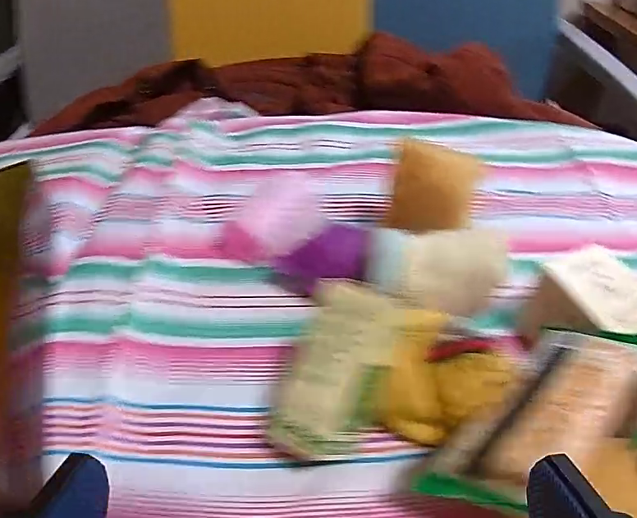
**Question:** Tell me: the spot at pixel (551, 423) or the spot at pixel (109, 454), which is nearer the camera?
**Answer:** That's the spot at pixel (551, 423).

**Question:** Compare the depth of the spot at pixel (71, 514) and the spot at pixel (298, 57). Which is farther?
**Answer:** The spot at pixel (298, 57) is further away.

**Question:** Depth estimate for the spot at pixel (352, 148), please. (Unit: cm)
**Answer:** It's about 42.2 centimetres away.

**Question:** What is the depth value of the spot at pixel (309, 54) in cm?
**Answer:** Roughly 84.8 centimetres.

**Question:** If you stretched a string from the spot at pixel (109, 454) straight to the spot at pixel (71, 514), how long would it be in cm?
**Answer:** About 14.2 centimetres.

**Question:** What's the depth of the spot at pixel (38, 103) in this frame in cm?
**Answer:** Somewhere near 97.4 centimetres.

